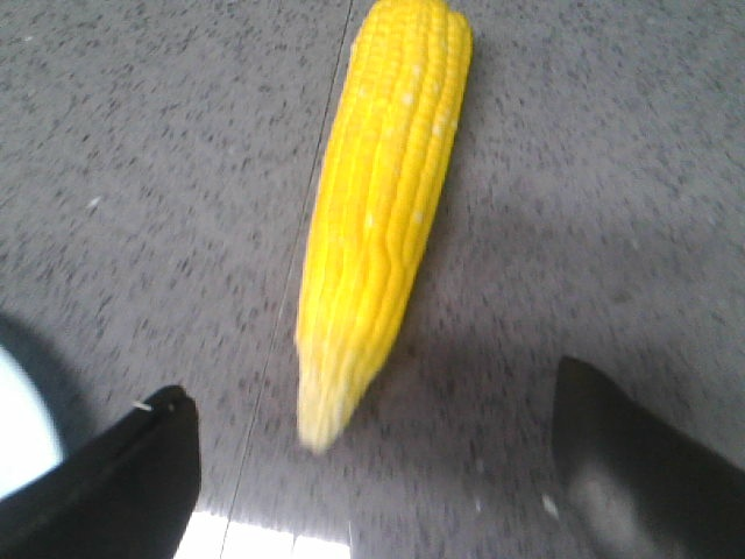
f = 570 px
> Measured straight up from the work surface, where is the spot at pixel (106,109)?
About 0.0 centimetres
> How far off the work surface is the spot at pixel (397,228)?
About 3.9 centimetres
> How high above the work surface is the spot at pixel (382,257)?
About 3.9 centimetres
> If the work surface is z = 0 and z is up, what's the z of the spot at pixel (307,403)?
About 2.3 centimetres
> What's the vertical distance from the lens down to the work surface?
About 24.5 centimetres
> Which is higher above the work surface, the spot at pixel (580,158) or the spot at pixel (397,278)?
The spot at pixel (397,278)
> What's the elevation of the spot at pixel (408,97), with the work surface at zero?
About 4.4 centimetres
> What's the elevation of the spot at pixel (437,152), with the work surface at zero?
About 3.5 centimetres
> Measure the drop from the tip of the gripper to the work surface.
About 12.4 centimetres
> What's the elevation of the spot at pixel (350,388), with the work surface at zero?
About 2.7 centimetres
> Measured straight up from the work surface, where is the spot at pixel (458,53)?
About 3.9 centimetres
